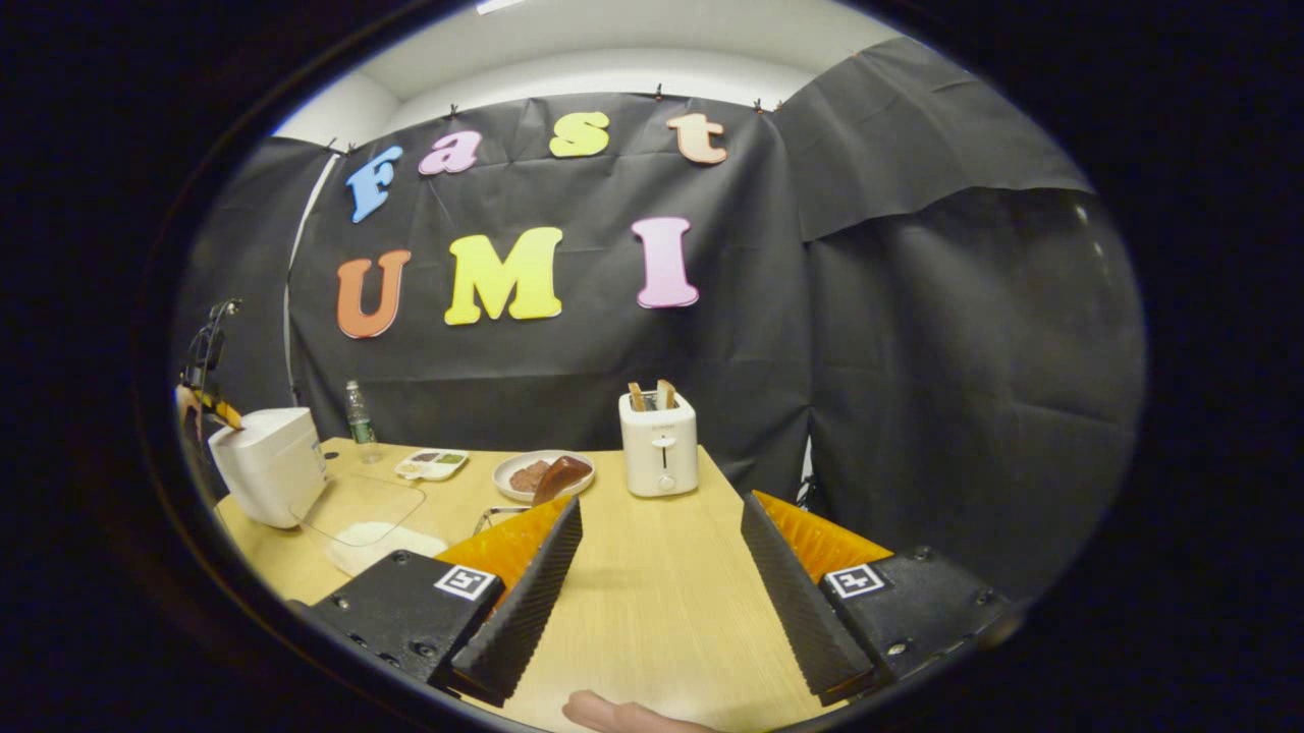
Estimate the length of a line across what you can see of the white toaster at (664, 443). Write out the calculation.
Physical size ≈ 11.7 cm
Edge pixels: (624, 446), (696, 441)
Apparent size = sqrt((696 - 624)^2 + (446 - 441)^2) = 72 px
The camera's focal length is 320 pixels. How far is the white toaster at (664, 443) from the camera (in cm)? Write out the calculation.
Distance from the camera = focal length * physical size / apparent size = 320 * 11.7 / 72 = 52.0 cm
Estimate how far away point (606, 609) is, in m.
0.26
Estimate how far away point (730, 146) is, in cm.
82.5
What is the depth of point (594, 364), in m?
0.84
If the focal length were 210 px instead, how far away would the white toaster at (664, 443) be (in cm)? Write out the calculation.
Distance from the camera = focal length * physical size / apparent size = 210 * 11.7 / 72 = 34.1 cm
